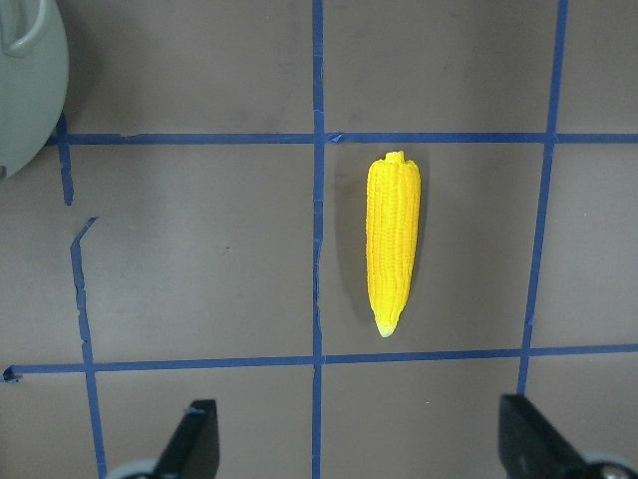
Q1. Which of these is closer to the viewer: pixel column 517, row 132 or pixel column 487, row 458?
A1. pixel column 517, row 132

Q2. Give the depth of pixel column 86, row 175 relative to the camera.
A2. 0.445m

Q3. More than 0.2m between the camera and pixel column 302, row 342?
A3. yes

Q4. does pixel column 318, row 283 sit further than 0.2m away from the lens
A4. yes

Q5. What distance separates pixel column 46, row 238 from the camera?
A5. 0.457m

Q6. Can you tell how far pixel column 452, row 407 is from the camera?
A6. 0.537m

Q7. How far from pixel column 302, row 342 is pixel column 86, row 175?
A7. 0.276m

